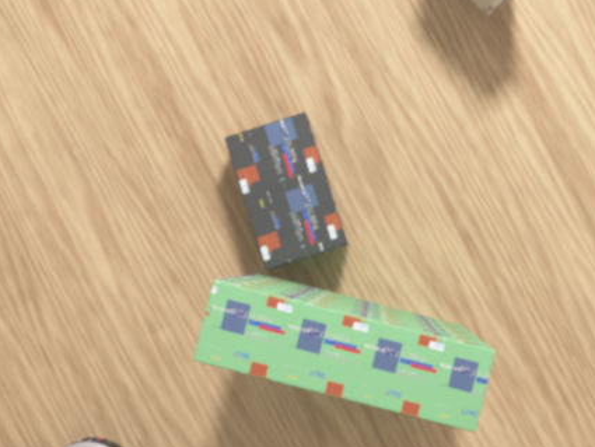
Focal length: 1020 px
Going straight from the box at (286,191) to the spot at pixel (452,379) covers 29.4 cm.
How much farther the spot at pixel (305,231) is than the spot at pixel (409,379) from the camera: 23.0 cm.
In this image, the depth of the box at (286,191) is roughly 91.7 cm.
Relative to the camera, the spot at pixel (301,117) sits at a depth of 91.8 cm.
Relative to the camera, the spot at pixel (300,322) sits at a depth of 69.1 cm.
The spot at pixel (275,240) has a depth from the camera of 91.6 cm.
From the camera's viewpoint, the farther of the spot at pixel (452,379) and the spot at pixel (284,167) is the spot at pixel (284,167).
